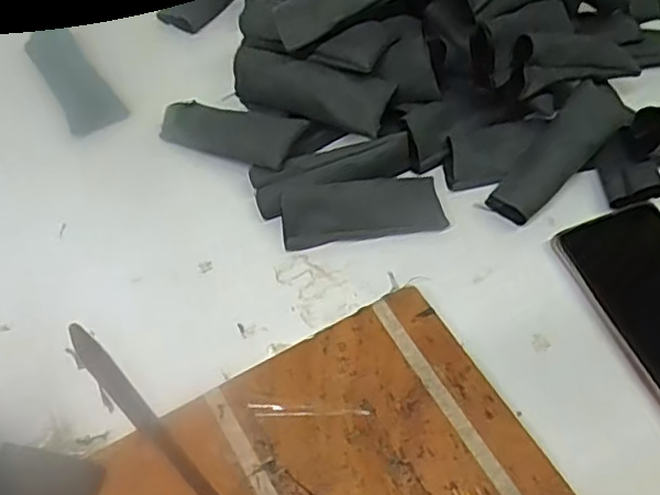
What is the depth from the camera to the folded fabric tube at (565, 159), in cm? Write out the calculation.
Edge pixels: (491, 210), (615, 91)
Actual size across the line of sight ≈ 11.1 cm
Apparent size = √((615 − 491)² + (210 − 91)²) = 172 px
Focal length ≈ 650 px
Distance from the camera = focal length × actual size / apparent size = 650 × 11.1 / 172 = 41.9 cm
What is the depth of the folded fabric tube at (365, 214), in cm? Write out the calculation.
Edge pixels: (281, 220), (439, 199)
Actual size across the line of sight ≈ 10.1 cm
Apparent size = √((439 − 281)² + (220 − 199)²) = 159 px
Distance from the camera = focal length × actual size / apparent size = 650 × 10.1 / 159 = 41.3 cm
